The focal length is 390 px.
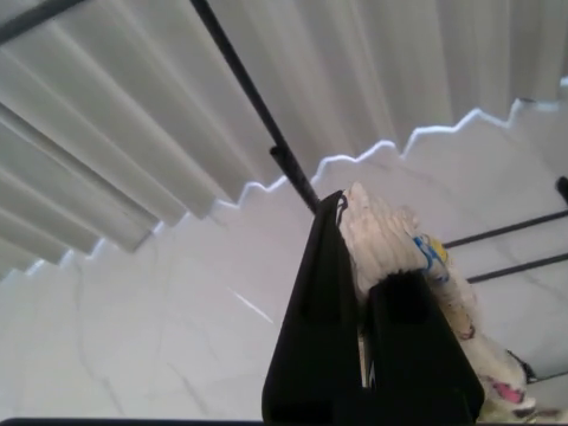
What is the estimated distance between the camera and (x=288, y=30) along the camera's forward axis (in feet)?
3.92

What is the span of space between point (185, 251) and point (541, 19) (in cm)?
161.4

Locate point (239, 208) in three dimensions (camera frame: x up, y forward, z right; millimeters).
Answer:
(18, 1764, -196)

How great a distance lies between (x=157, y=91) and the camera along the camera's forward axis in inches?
52.89

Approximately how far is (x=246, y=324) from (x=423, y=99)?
1091 mm

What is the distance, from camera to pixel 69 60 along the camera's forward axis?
47.92 inches

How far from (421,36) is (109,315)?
1692 mm

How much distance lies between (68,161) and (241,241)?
0.74m

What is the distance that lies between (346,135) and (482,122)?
54.9 cm

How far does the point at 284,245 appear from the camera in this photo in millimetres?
1569

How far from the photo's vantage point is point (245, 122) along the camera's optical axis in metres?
1.49

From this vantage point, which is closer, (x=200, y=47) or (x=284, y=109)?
(x=200, y=47)

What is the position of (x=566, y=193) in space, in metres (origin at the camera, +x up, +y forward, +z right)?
(0.064, 1.169, 0.921)

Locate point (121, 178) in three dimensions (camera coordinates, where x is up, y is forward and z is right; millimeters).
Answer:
(143, 1627, -661)

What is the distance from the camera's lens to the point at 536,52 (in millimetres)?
1249

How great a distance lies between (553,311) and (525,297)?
3.07 inches

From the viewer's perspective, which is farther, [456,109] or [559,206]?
[456,109]

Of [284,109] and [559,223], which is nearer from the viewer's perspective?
[559,223]

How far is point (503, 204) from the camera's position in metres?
1.27

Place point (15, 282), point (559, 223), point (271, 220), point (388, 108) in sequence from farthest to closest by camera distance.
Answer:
point (15, 282) > point (271, 220) > point (388, 108) > point (559, 223)

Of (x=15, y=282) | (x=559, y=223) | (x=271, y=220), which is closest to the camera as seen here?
(x=559, y=223)

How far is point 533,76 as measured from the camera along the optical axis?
1.33 meters

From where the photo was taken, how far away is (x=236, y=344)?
142.0 centimetres
